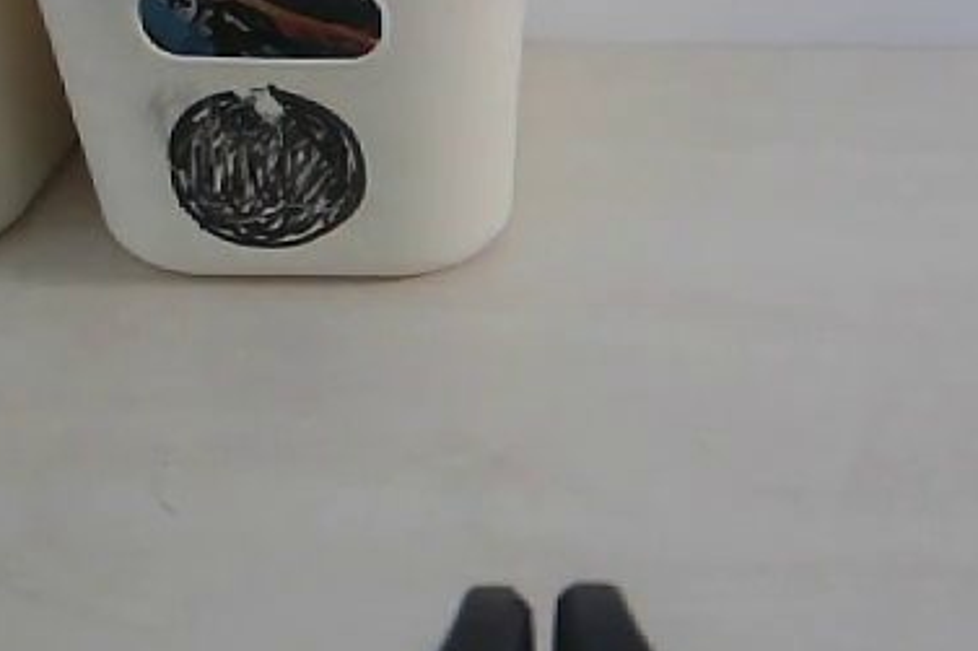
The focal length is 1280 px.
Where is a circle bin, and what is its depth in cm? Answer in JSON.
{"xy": [250, 164], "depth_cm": 44.3}
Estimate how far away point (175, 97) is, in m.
0.43
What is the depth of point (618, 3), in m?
0.66
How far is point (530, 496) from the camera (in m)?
0.39
